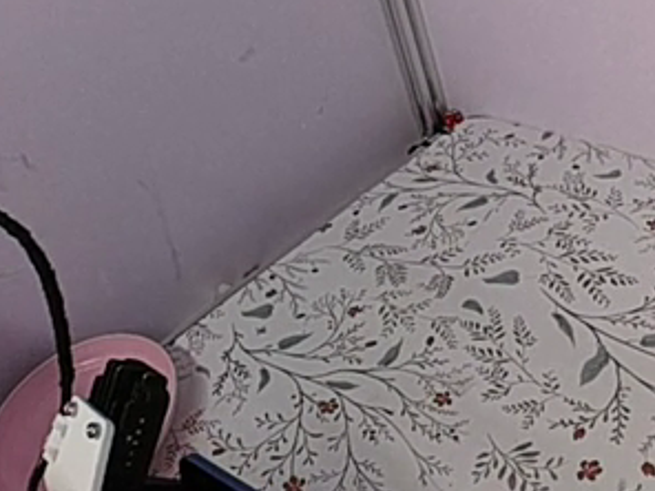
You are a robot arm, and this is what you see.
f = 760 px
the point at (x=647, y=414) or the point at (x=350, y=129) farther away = point at (x=350, y=129)
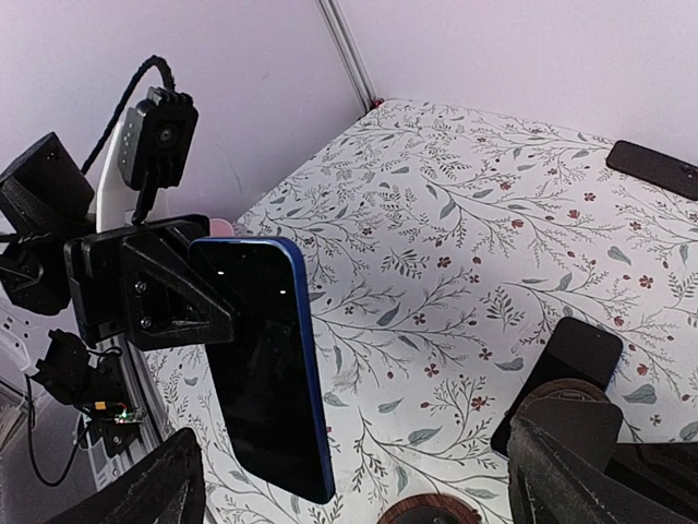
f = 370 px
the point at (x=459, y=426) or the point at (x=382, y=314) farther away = point at (x=382, y=314)
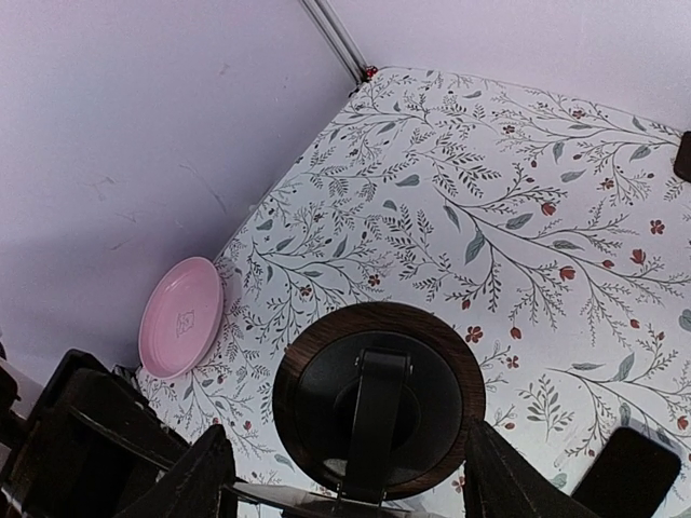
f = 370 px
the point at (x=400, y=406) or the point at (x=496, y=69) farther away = point at (x=496, y=69)
